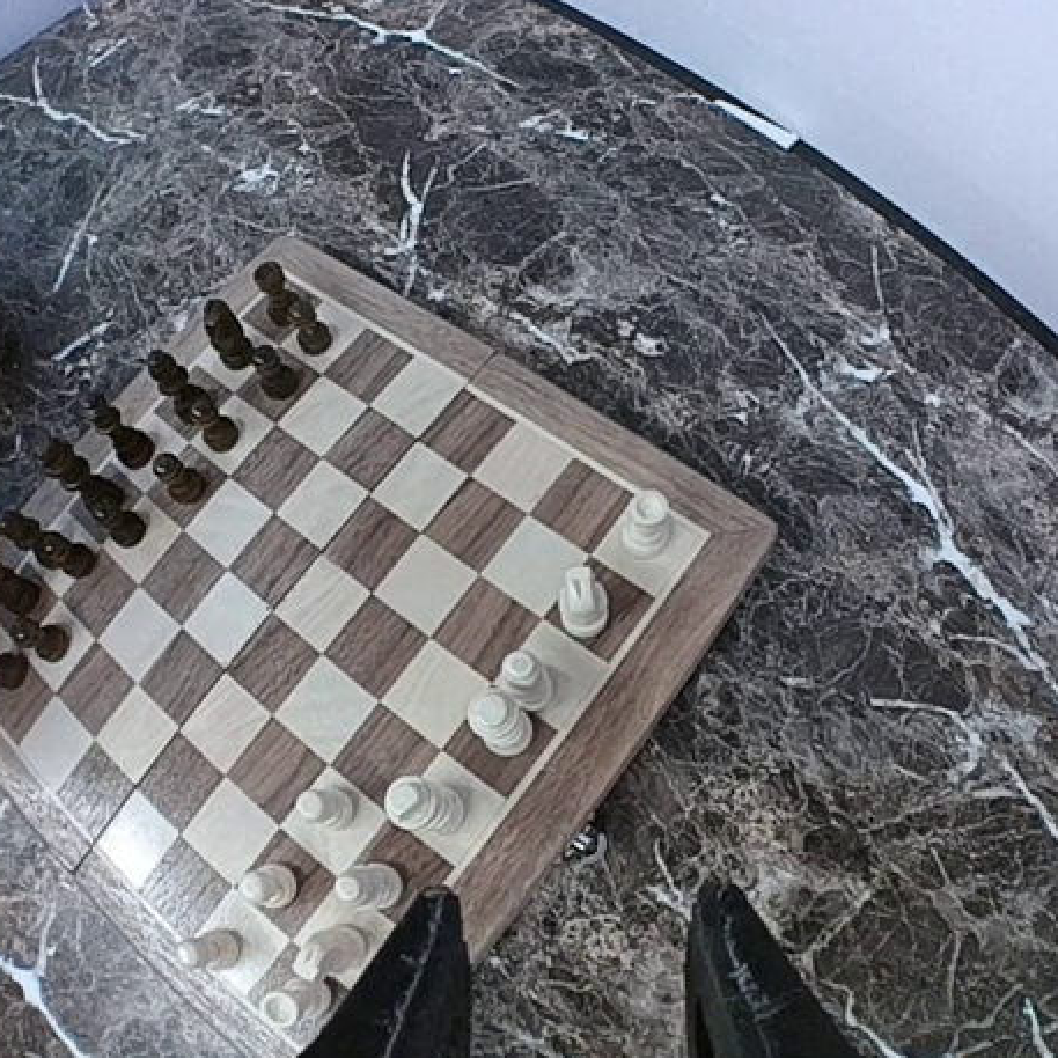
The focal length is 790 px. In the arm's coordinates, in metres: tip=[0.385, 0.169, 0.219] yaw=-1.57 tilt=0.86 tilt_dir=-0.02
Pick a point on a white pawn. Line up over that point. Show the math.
White pawn: pixel (584, 598)
Where the gripper would land: (566, 870)
Offset right in the image ≈ 0.005 m
Offset up in the image ≈ 0.095 m
Image right, in the arm's axes = (cos(yaw), sin(yaw)) = (cos(-1.57), sin(-1.57)) = (0.001, -1.000)
Image up, in the arm's axes = (-sin(yaw), cos(yaw)) = (1.000, 0.001)
Move = offset right × image right + offset up × image up = 0.005 × (0.001, -1.000) + 0.095 × (1.000, 0.001) = (0.095, -0.005) m
Target = tip + move = (0.385, 0.169) + (0.095, -0.005) = (0.480, 0.164) m
Length of the move = √(0.095² + (-0.005)²) = 0.095 m
Lined up already (within 0.02 m)? 0.095 ≥ 0.02, so no
